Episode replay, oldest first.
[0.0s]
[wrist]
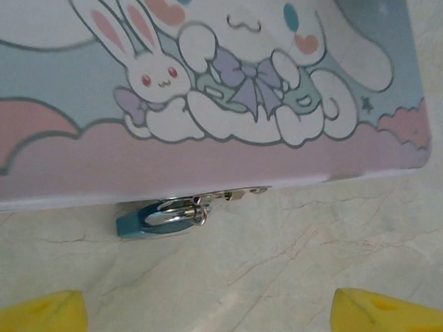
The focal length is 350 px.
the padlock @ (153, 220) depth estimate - 12 centimeters.
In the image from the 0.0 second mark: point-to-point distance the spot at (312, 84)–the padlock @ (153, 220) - 7 centimeters.
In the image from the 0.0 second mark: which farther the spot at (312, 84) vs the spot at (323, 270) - The spot at (323, 270).
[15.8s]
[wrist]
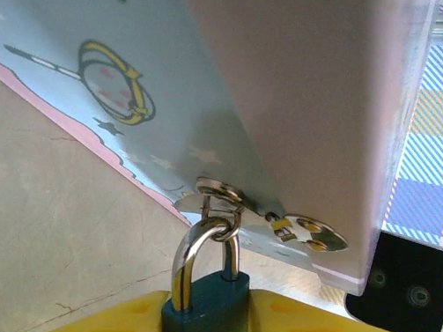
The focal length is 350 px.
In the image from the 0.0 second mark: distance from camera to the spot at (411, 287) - 24 centimeters.
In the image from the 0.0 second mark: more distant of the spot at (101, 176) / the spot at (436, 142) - The spot at (436, 142).
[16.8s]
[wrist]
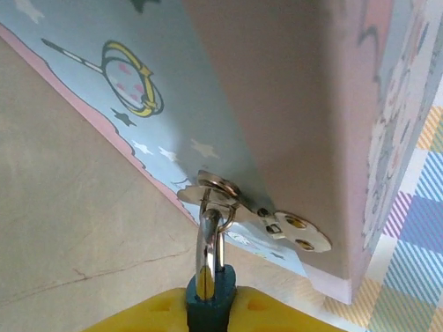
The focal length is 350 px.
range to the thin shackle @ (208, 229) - 8 centimeters.
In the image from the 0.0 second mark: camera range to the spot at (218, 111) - 8 centimeters.
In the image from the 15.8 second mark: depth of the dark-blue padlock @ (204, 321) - 8 centimeters.
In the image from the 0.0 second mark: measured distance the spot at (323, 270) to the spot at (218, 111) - 15 centimeters.
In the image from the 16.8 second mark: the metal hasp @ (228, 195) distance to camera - 8 centimeters.
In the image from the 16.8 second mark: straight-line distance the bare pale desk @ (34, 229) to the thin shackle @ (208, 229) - 5 centimeters.
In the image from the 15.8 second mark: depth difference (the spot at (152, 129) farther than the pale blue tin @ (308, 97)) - 3 centimeters.
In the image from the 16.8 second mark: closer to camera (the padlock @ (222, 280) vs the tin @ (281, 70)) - The tin.
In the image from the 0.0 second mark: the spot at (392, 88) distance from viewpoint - 12 centimeters.
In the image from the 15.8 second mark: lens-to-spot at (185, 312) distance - 7 centimeters.
